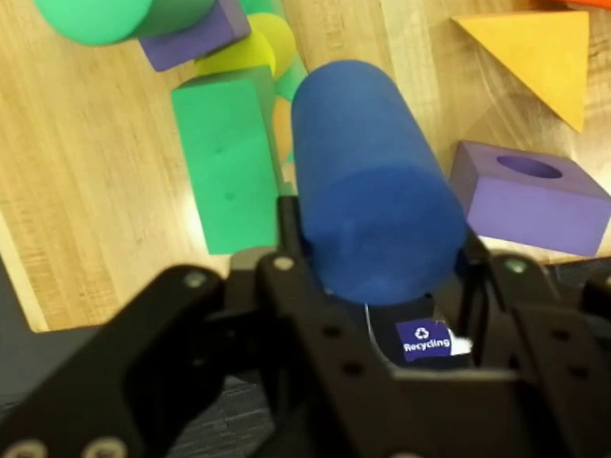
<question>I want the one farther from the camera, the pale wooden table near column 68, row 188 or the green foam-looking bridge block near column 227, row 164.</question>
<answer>the pale wooden table</answer>
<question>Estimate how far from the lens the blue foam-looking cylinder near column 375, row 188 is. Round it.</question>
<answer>14 cm</answer>
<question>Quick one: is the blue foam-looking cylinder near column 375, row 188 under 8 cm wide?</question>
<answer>yep</answer>
